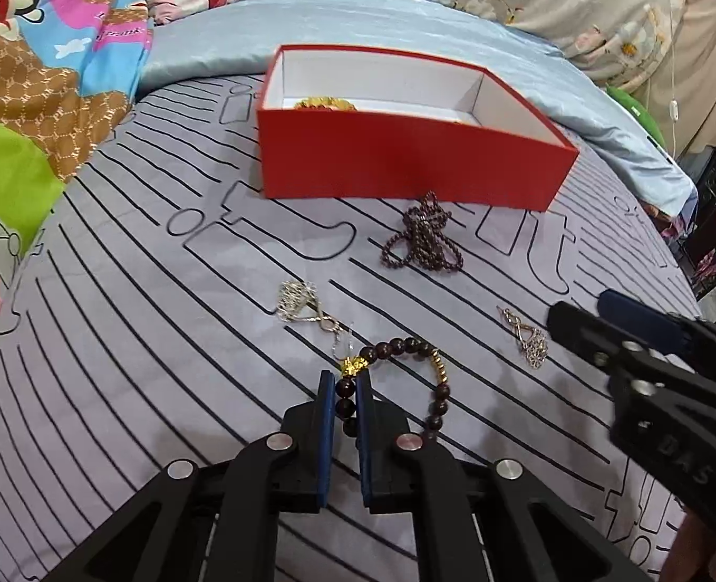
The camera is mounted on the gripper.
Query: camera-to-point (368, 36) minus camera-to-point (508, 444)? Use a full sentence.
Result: The difference in camera distance, point (368, 36) minus point (508, 444), is 10.5 inches.
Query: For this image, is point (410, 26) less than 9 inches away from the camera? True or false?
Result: False.
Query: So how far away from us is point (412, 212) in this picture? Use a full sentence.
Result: The estimated depth of point (412, 212) from the camera is 8.0 inches.
